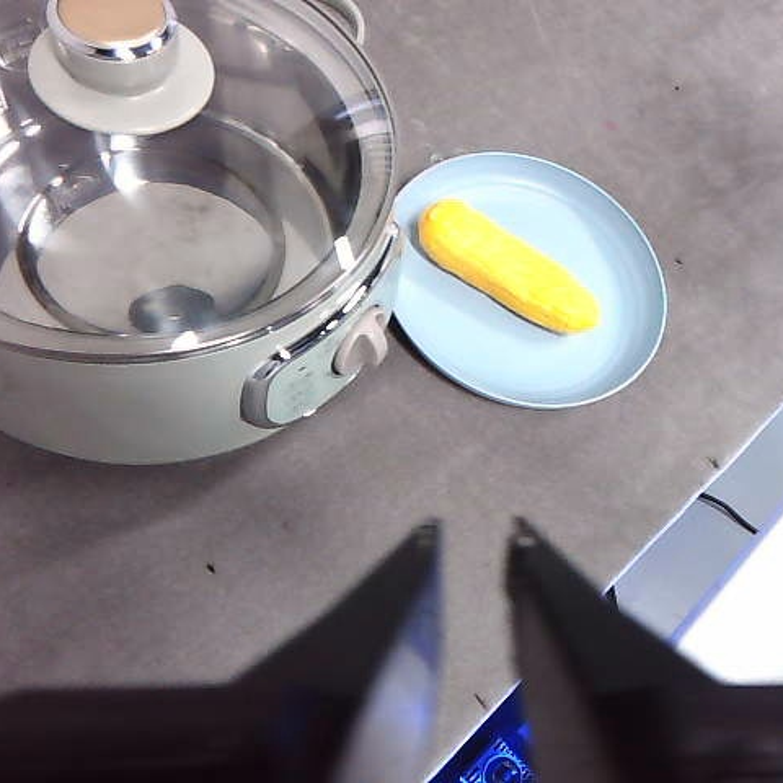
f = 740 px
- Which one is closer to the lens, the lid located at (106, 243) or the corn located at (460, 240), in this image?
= lid
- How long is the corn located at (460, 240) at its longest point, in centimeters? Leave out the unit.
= 13.5
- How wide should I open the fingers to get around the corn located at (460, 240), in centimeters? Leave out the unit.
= 4.2
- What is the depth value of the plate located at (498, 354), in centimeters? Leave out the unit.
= 47.8
